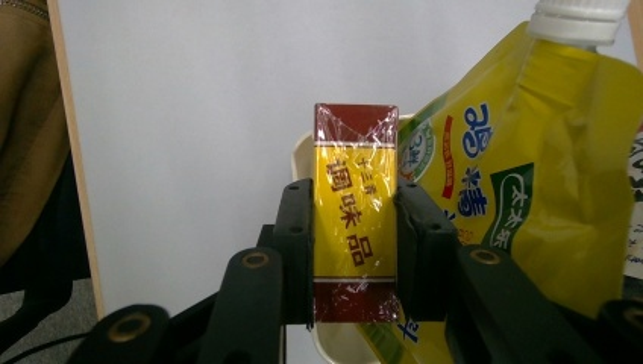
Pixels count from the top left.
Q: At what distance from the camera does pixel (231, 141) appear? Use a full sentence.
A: Pixel (231, 141) is at a depth of 268 mm.
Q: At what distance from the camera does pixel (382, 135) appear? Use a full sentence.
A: Pixel (382, 135) is at a depth of 99 mm.
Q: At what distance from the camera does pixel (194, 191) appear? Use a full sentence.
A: Pixel (194, 191) is at a depth of 262 mm.
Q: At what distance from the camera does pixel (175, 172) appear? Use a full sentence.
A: Pixel (175, 172) is at a depth of 261 mm.
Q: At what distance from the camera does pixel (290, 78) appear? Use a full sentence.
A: Pixel (290, 78) is at a depth of 277 mm.
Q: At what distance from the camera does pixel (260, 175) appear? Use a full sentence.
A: Pixel (260, 175) is at a depth of 269 mm.
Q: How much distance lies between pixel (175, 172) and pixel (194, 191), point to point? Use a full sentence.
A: The actual distance between pixel (175, 172) and pixel (194, 191) is close to 22 mm.
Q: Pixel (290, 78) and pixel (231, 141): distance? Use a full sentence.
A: Taking depth into account, pixel (290, 78) and pixel (231, 141) are 73 mm apart.
